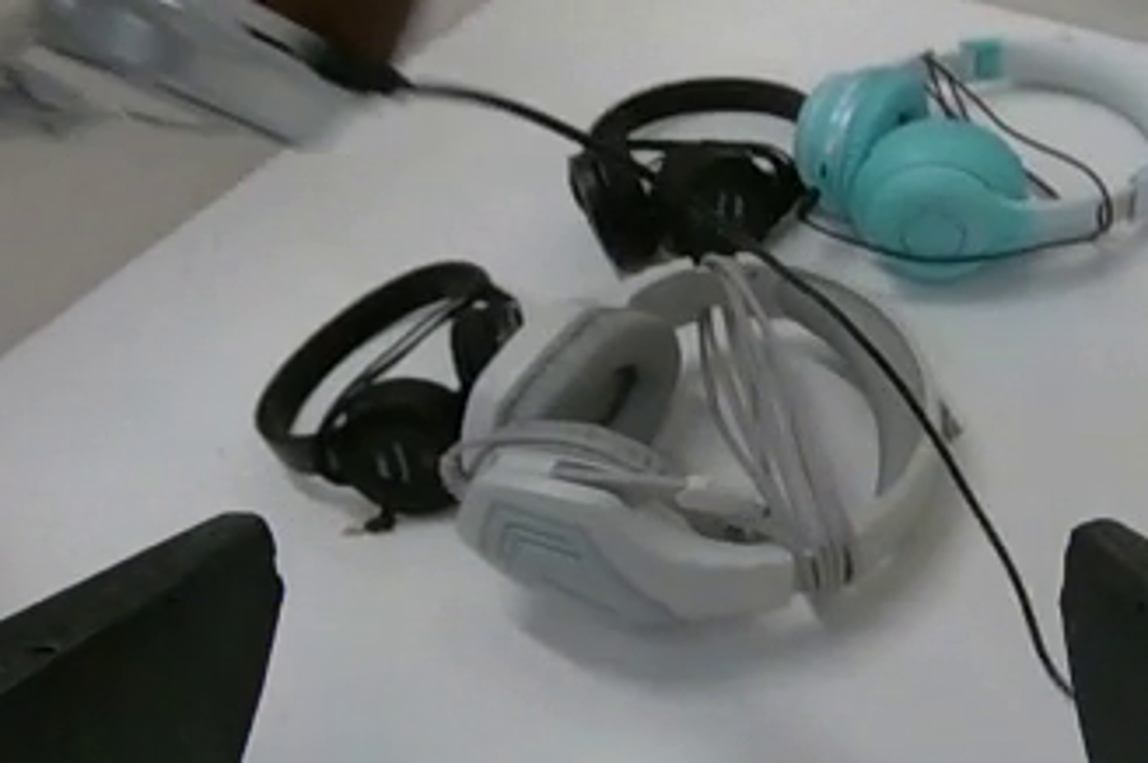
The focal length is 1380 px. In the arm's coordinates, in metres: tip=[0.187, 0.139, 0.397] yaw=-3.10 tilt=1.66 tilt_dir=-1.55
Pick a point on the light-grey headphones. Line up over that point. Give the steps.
Light-grey headphones: at (582, 509)
Where the gripper would land: below the picture
Offset right in the picture: about -0.118 m
Offset up in the picture: about 0.260 m
Picture right, in the arm's axes = (cos(yaw), sin(yaw)) = (cos(-3.10), sin(-3.10)) = (-0.999, -0.042)
Picture up, in the arm's axes = (-sin(yaw), cos(yaw)) = (0.042, -0.999)
Move = offset right * picture right + offset up * picture up = -0.118 * (-0.999, -0.042) + 0.260 * (0.042, -0.999) = (0.129, -0.255) m
Goal = tip + move = (0.187, 0.139) + (0.129, -0.255) = (0.316, -0.116) m
Distance to move = sqrt(0.129^2 + (-0.255)^2) = 0.286 m
Already lined up (within 0.02 m)? 0.286 >= 0.02, so no
